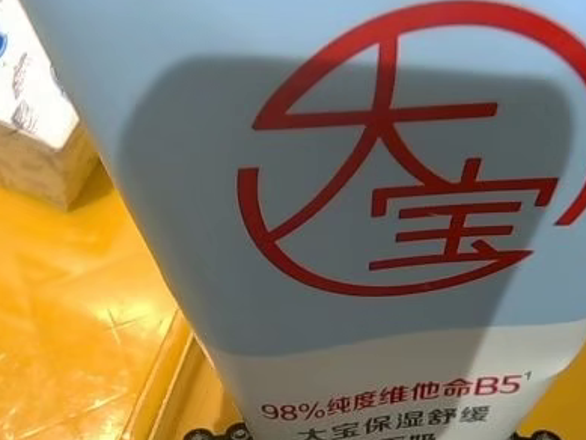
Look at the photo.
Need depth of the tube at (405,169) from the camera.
roughly 2.3 in
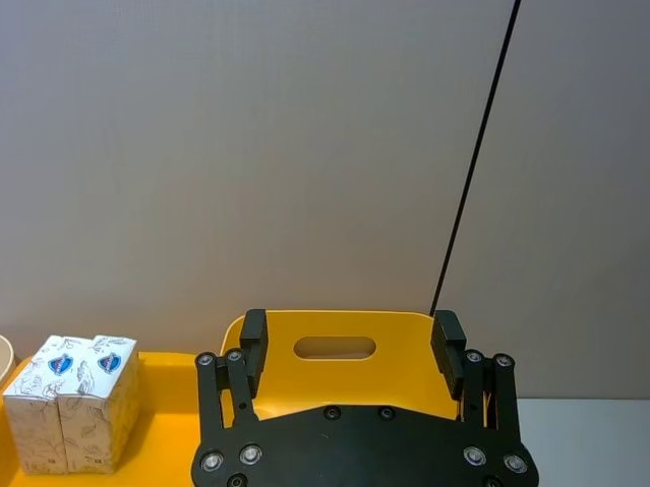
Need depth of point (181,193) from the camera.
roughly 12.2 in
